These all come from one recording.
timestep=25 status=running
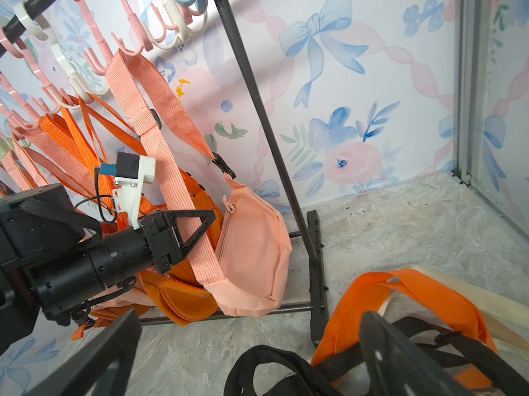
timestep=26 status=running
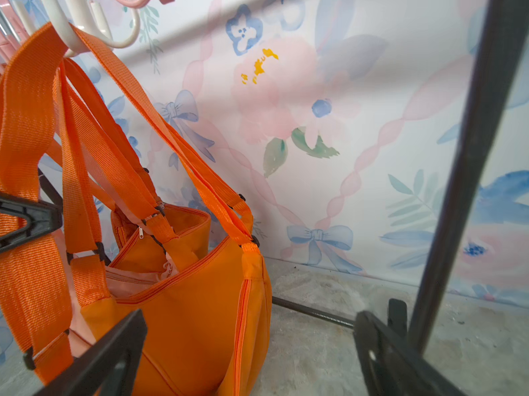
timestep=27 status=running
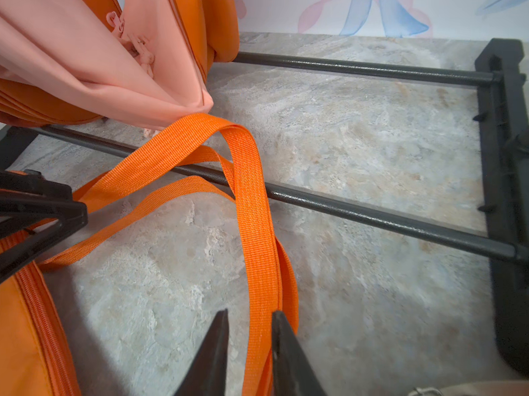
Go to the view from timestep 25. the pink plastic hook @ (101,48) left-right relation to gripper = left
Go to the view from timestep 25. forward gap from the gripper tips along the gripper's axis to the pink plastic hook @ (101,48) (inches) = 11.6
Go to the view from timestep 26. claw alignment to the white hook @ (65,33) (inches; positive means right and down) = (-5.2, -4.4)
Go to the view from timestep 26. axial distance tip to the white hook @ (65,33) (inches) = 4.8
